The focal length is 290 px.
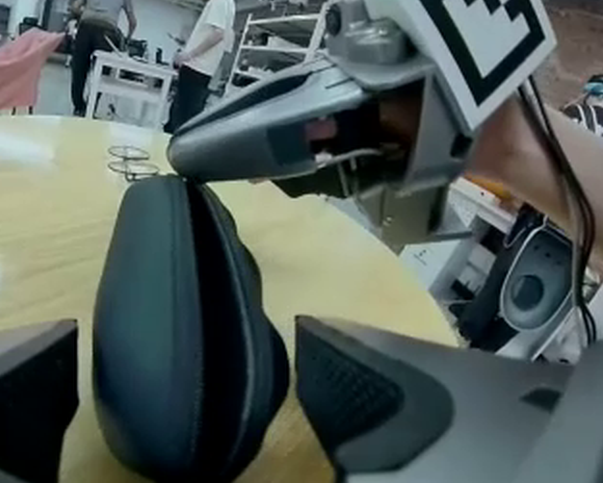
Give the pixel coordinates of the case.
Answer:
(183,324)

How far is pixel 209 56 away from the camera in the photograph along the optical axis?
1.740m

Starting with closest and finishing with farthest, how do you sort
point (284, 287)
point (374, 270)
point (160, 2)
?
point (284, 287) < point (374, 270) < point (160, 2)

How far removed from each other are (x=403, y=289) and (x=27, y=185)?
405mm

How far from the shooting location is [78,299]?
0.135 metres

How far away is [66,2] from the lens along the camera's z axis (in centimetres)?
313.1

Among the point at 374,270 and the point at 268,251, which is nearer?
the point at 268,251

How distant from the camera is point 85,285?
5.71 inches

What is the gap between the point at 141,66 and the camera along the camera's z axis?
1.494 meters

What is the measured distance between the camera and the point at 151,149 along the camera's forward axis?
1.246 feet

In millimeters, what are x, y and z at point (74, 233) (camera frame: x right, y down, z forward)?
(-162, 1, 170)

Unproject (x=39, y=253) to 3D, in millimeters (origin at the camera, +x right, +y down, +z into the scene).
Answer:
(-164, 16, 138)

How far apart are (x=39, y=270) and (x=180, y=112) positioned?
2.190 metres

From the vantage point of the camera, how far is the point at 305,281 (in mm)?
279

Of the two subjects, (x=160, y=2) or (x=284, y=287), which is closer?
(x=284, y=287)

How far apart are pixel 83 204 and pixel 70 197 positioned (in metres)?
0.017

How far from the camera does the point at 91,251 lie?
16.8 cm

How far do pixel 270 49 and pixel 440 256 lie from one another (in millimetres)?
3248
